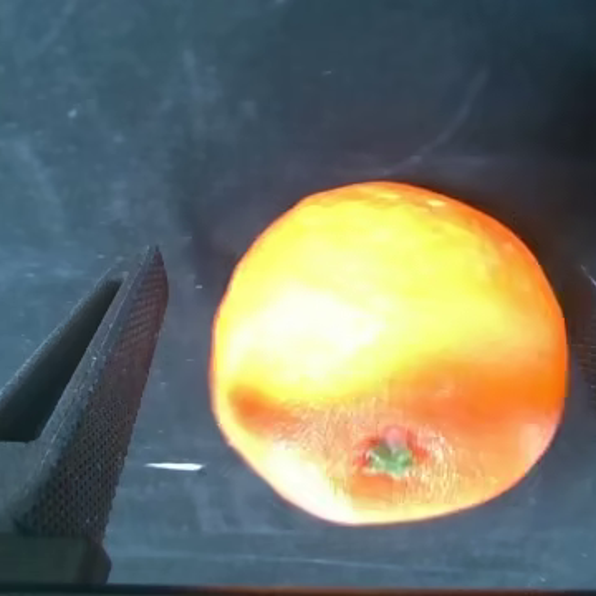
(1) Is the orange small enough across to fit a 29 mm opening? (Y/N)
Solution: N
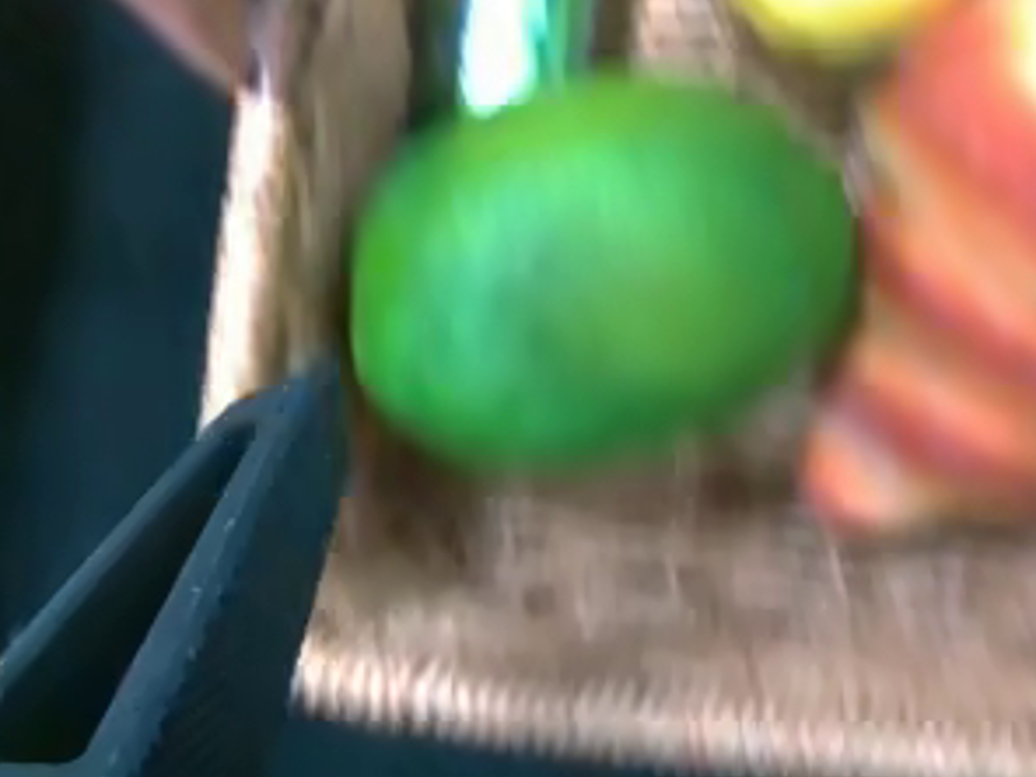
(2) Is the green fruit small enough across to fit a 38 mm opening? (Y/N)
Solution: N
